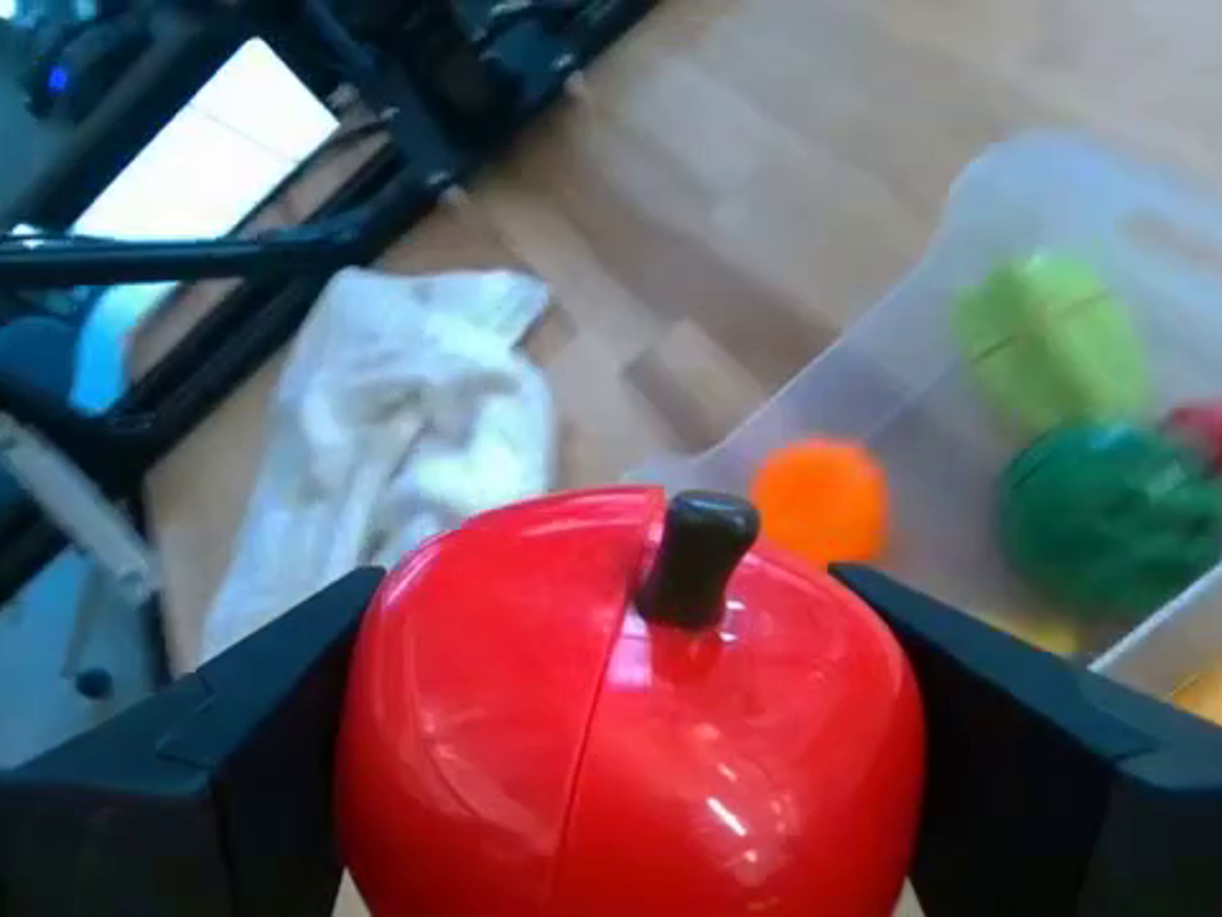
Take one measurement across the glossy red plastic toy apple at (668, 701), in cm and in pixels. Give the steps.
Physical size ≈ 5.4 cm
Opposite edges: (347, 701), (920, 701)
Size in the image = 920 - 347 = 573 px
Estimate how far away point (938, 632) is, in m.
0.08
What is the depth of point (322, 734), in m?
0.08
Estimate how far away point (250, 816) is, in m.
0.07
